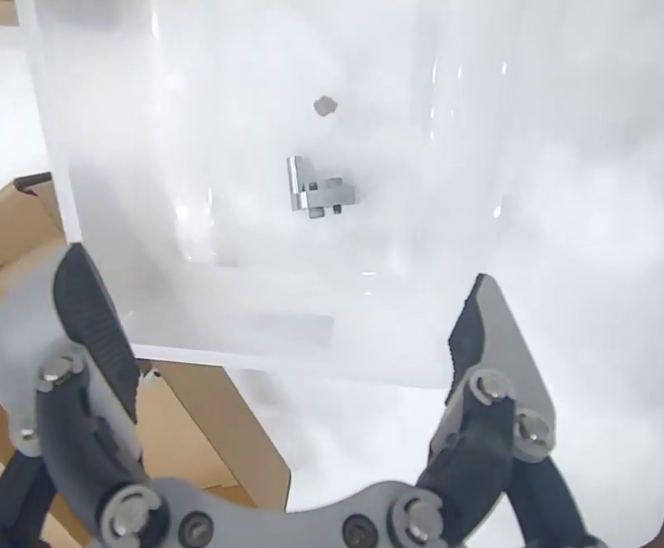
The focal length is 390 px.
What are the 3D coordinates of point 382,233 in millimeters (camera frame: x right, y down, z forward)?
(32, -26, 261)

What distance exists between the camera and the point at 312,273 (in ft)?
0.900

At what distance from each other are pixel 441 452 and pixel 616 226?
0.235m

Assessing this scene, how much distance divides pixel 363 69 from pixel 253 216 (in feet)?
0.360

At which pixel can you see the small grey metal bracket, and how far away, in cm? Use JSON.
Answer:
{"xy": [316, 196], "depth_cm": 23.9}

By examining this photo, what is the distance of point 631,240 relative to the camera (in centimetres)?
25.7

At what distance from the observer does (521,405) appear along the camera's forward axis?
9.3 centimetres

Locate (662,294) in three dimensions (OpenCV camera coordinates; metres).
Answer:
(0.205, 0.013, 0.271)

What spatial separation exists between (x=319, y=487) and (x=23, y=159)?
37.0 centimetres

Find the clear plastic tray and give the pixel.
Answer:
(558, 72)

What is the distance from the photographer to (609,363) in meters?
0.294

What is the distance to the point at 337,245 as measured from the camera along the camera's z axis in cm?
26.6

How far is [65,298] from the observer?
8.7 centimetres

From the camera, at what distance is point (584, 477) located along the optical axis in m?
0.341

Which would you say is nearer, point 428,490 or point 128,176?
point 428,490

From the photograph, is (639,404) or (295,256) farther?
(639,404)

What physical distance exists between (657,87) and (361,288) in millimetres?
194

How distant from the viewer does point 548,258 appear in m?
0.265

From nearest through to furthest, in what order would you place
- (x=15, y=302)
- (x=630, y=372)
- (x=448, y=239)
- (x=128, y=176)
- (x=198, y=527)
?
(x=198, y=527) < (x=15, y=302) < (x=128, y=176) < (x=448, y=239) < (x=630, y=372)
